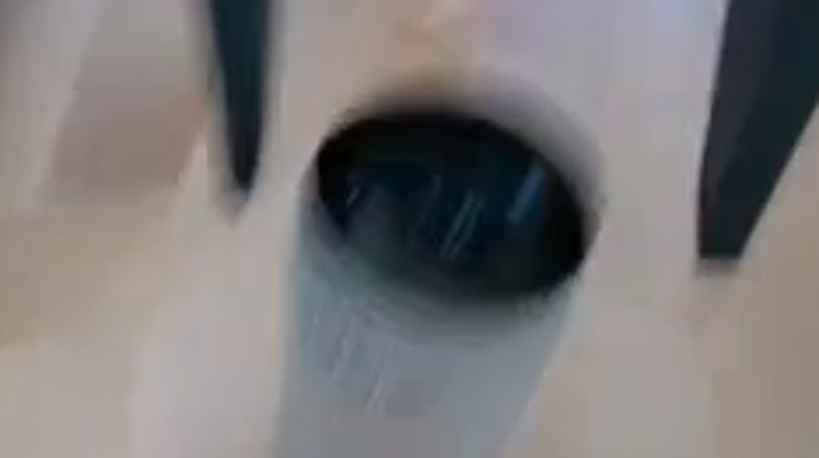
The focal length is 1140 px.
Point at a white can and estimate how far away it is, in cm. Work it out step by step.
Pixel: (446, 225)
Endpoints: (290, 283), (546, 356)
Apparent size = sqrt((546 - 290)^2 + (356 - 283)^2) = 266 px
Real size ≈ 5.5 cm
Distance from the camera = focal length * real size / apparent size = 1140 * 5.5 / 266 = 23.6 cm
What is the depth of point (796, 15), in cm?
17.9
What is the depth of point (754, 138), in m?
0.18
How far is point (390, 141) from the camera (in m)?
0.23
